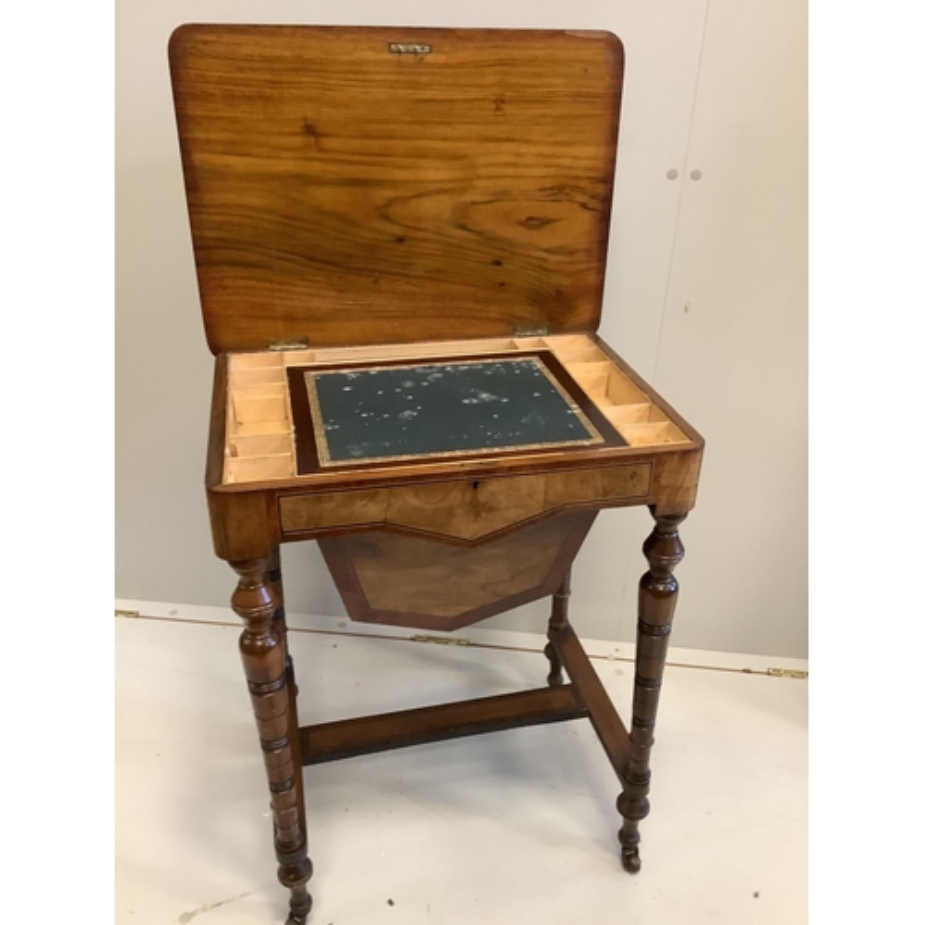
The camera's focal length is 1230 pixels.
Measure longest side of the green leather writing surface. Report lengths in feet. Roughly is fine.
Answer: Roughly 1 foot.
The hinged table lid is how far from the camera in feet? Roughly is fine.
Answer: It's 5 feet away.
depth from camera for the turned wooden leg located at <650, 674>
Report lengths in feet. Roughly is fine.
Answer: Looks like 5 feet.
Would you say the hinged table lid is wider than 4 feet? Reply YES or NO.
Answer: NO
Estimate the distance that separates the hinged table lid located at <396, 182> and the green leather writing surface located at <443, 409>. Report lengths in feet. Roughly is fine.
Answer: About 1 foot.
